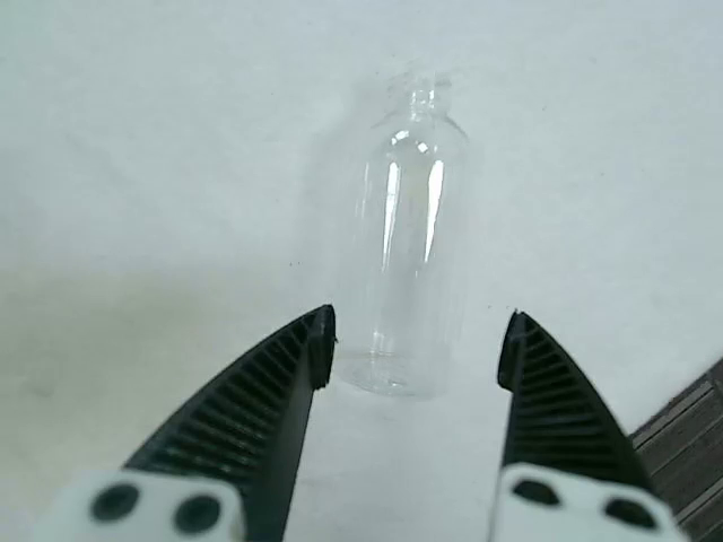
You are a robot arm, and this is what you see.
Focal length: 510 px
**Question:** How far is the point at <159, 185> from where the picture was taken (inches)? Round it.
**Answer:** 8 in

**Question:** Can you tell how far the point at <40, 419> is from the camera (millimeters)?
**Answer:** 204 mm

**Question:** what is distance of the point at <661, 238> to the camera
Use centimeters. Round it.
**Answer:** 24 cm

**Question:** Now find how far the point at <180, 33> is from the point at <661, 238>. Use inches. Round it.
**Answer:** 9 in

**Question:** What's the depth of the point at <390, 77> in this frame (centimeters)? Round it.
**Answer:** 22 cm

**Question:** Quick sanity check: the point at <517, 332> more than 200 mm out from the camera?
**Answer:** no

